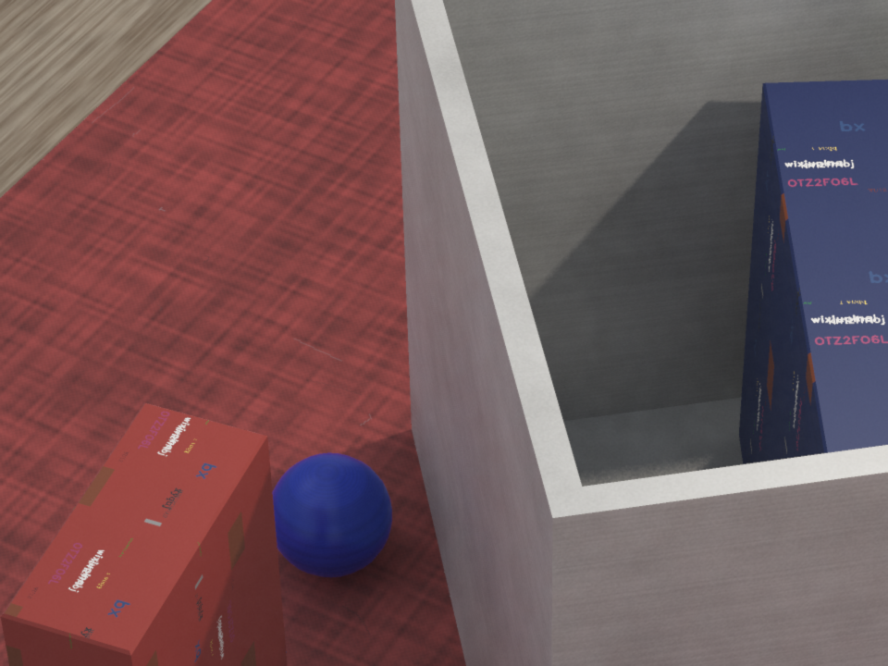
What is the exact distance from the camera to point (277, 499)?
99.5cm

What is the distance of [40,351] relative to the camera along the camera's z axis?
1.101 meters

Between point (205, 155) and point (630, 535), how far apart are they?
487mm

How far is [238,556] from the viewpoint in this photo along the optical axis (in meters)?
0.818

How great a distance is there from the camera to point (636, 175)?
0.990 m

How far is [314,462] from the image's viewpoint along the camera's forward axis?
99.6cm

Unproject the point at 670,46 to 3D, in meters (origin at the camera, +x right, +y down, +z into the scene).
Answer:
(0.074, -0.094, 0.955)

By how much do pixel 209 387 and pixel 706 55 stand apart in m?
0.241

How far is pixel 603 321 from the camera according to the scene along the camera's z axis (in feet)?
3.390

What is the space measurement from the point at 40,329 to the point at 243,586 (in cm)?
30.7

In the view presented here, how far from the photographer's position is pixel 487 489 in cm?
85.6

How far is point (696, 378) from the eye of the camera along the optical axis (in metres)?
1.060

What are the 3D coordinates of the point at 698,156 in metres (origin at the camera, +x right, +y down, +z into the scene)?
(0.087, -0.060, 0.989)

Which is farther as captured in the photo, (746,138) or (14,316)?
(14,316)

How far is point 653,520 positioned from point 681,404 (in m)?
0.335

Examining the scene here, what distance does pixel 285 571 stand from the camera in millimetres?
1016

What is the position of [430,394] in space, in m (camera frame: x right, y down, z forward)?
(-0.005, 0.021, 0.984)

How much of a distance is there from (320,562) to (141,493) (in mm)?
198

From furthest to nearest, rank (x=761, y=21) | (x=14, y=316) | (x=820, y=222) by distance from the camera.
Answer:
(x=14, y=316), (x=761, y=21), (x=820, y=222)

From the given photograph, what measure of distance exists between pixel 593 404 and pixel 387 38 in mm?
249

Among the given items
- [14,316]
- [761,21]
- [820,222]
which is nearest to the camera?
[820,222]

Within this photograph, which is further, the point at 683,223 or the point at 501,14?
the point at 683,223

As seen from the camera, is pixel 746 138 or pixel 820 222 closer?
pixel 820 222
